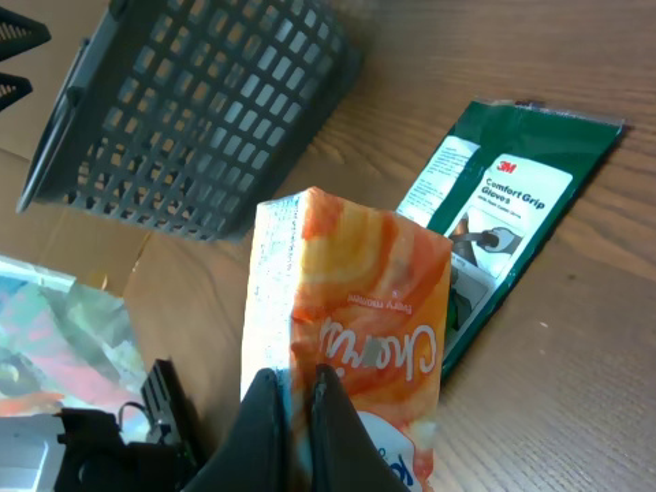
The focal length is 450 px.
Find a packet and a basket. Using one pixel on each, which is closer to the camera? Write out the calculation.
Packet: pixel (520, 152), depth ≈ 33.5 cm
Basket: pixel (209, 81), depth ≈ 48.7 cm
Comparison: 33.5 < 48.7
Answer: packet
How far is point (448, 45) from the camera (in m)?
0.454
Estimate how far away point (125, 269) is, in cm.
99.6
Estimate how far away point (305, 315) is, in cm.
9.6
